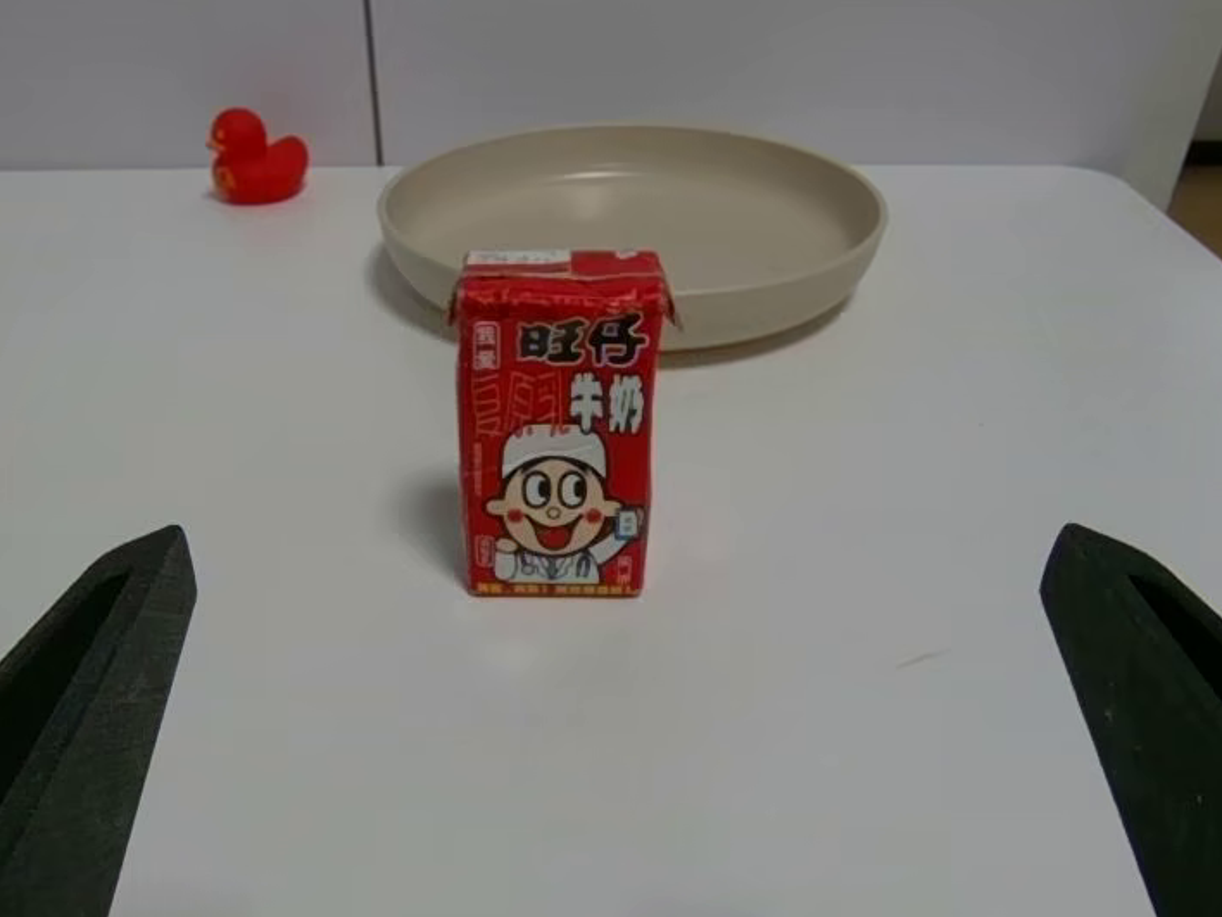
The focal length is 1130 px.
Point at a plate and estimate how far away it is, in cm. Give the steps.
Position in the image: (758, 216)
Opposite edges: (384, 190), (866, 267)
Span in pixels = √((866 − 384)² + (267 − 190)²) = 488 px
Real span ≈ 21.0 cm
Depth = focal length × real span ÷ span in pixels = 1130 × 21.0 ÷ 488 = 48.6 cm
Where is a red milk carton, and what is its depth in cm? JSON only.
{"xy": [558, 311], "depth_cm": 26.5}
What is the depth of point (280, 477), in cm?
36.8
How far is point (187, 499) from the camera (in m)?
0.359
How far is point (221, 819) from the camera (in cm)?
25.4
